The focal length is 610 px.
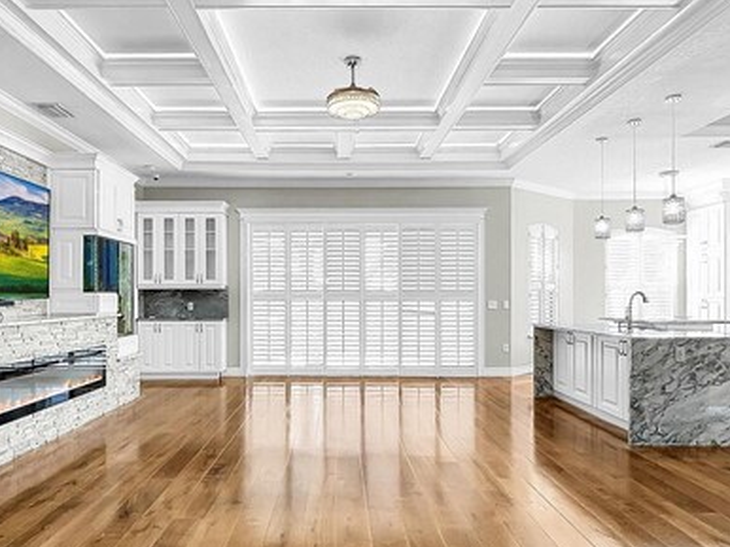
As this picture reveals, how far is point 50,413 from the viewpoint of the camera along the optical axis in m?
4.99

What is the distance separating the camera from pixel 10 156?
5326 mm

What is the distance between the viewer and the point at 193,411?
619 centimetres

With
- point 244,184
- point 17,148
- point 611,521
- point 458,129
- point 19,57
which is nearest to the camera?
point 611,521

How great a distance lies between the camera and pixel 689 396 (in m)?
4.98

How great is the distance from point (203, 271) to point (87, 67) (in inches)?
164

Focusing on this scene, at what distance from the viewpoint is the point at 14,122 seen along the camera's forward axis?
5051 millimetres

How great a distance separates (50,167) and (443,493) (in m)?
4.87

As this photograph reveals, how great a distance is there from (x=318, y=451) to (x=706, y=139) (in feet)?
17.4

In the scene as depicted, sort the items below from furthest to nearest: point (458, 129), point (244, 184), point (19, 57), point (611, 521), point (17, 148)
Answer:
point (244, 184)
point (458, 129)
point (17, 148)
point (19, 57)
point (611, 521)

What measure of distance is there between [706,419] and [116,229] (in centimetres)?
590

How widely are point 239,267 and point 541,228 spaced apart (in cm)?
463

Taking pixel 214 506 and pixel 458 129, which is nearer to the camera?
pixel 214 506

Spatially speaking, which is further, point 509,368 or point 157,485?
point 509,368

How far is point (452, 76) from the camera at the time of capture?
5.25m

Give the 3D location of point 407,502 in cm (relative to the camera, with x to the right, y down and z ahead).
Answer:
(24, 133, 353)

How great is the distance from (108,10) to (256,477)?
320 cm

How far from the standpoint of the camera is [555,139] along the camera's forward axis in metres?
6.48

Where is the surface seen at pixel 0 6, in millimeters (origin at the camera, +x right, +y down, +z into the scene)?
(-2065, -1508, 3419)

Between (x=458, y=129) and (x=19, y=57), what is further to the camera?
(x=458, y=129)

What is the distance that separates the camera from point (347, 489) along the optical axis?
3741 mm

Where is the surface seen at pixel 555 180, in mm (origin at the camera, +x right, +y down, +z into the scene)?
(2714, -1323, 8899)

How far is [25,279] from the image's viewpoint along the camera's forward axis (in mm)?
5453
